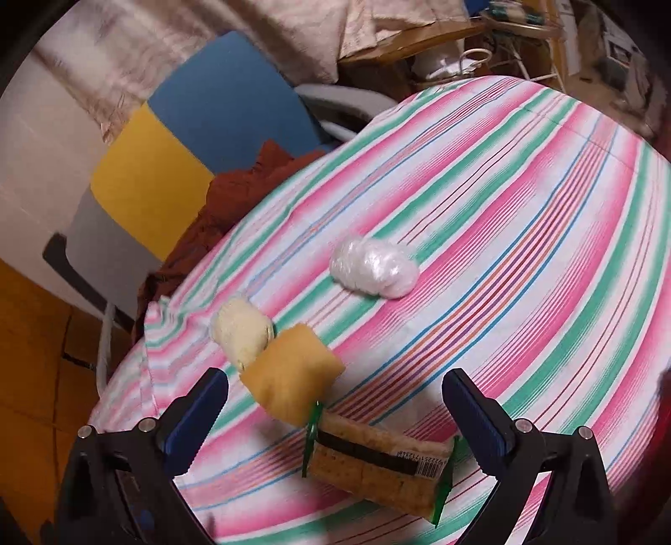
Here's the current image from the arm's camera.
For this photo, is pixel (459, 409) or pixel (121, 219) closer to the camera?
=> Pixel (459, 409)
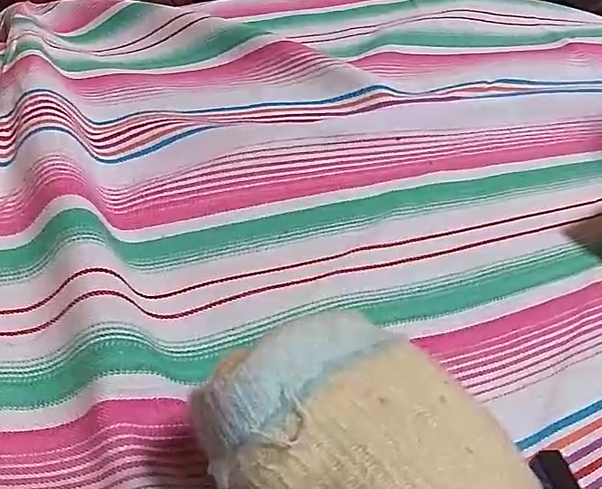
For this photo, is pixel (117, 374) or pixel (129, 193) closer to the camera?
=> Pixel (117, 374)
